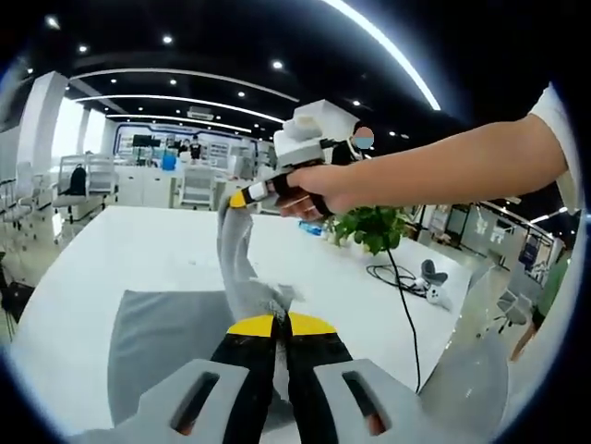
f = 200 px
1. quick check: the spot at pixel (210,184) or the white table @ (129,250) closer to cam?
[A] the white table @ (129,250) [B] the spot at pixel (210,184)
A
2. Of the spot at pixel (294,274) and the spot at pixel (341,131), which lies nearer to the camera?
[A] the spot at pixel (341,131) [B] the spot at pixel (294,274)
B
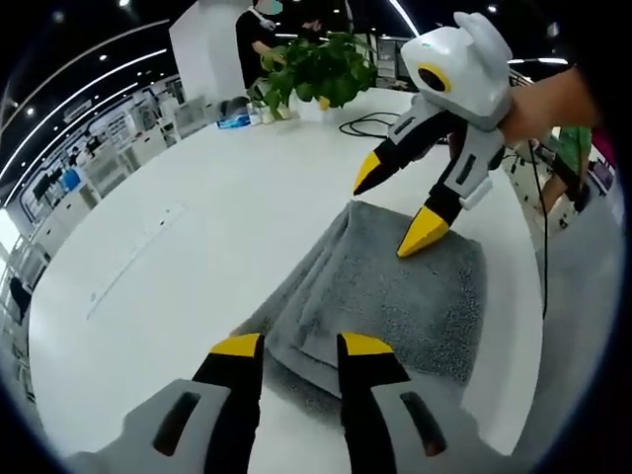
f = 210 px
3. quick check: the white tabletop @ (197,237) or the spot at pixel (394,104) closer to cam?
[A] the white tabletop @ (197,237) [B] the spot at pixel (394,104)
A
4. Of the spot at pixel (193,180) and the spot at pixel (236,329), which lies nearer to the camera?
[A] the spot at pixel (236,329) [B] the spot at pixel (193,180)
A
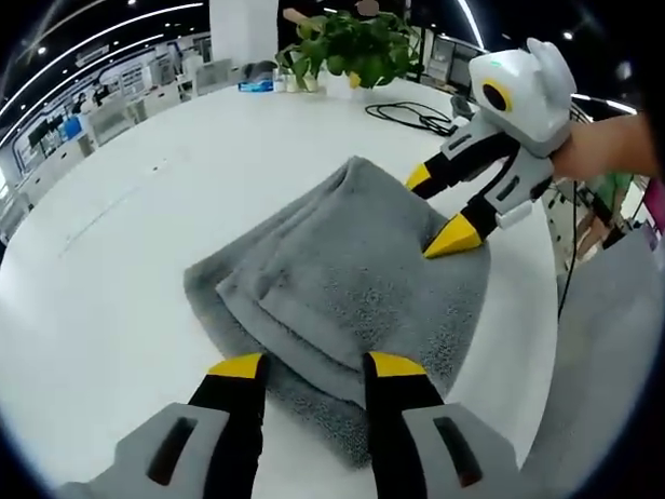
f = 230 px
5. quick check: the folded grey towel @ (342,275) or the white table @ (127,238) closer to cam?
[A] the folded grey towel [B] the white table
A
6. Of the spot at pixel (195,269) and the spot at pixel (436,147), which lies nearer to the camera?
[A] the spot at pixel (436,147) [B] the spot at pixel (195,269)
B
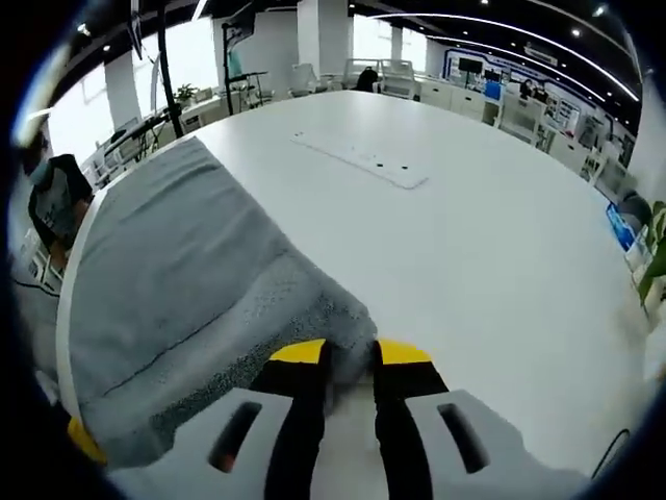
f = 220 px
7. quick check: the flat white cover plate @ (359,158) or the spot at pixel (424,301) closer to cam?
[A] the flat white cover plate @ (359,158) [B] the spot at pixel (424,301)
B
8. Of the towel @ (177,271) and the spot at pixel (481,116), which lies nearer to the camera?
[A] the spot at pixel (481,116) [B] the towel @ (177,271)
B
